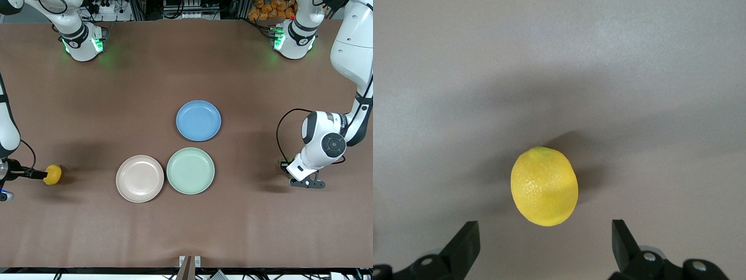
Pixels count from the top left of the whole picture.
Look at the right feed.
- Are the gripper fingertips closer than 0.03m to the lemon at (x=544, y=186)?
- No.
